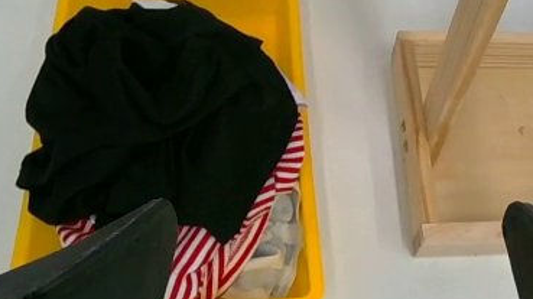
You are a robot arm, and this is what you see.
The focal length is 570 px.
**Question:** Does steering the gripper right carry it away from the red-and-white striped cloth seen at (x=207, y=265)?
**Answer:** Yes.

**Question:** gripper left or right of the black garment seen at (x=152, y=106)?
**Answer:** right

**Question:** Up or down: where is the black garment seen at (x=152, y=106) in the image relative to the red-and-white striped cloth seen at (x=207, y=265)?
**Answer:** up

